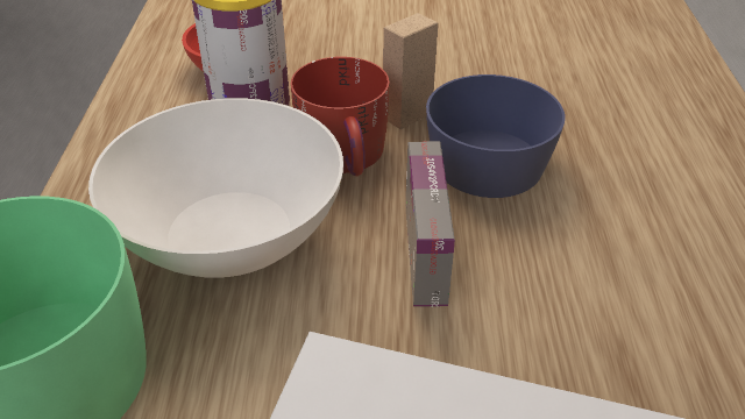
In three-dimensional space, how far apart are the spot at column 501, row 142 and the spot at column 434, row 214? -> 18cm.
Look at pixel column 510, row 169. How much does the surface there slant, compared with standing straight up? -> 10 degrees.
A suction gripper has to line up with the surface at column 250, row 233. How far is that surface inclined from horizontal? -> 0 degrees.
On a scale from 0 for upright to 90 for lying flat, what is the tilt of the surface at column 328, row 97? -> 3 degrees.
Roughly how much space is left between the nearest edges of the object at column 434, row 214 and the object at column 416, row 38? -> 10cm.
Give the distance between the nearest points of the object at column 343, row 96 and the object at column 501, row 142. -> 3cm.
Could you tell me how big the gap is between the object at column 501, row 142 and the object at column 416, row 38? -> 3cm.
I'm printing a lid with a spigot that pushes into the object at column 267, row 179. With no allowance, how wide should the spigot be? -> 16cm.
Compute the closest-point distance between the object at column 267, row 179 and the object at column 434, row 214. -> 4cm.
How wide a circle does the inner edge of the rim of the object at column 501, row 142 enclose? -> 10cm.
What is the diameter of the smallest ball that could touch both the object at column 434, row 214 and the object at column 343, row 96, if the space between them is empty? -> 3cm.
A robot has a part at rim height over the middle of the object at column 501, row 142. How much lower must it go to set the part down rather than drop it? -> 5cm.
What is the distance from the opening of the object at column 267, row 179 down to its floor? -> 6cm.
